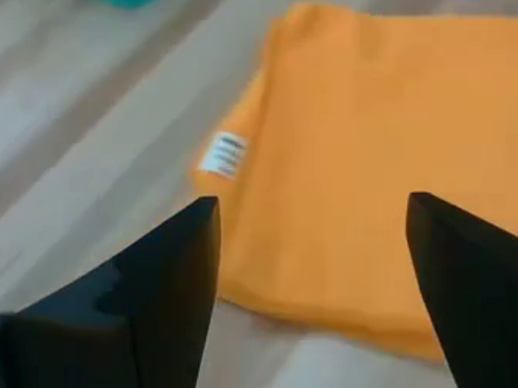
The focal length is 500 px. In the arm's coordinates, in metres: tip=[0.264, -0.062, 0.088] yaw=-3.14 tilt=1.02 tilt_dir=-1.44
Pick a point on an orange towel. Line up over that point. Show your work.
Orange towel: at (491, 157)
Going straight down, the gripper lands at: (347, 342)
Error right in the image ≈ 0.067 m
Error up in the image ≈ 0.065 m
Image right, in the arm's axes = (cos(yaw), sin(yaw)) = (cos(-3.14), sin(-3.14)) = (-1.000, -0.002)
Image up, in the arm's axes = (-sin(yaw), cos(yaw)) = (0.002, -1.000)
Move = error right × image right + error up × image up = 0.067 × (-1.000, -0.002) + 0.065 × (0.002, -1.000) = (-0.067, -0.065) m
New position = tip + move = (0.264, -0.062) + (-0.067, -0.065) = (0.197, -0.127) m
Length of the move = √((-0.067)² + (-0.065)²) = 0.093 m
Lined up before moving (within 0.02 m)? 0.093 ≥ 0.02, so no
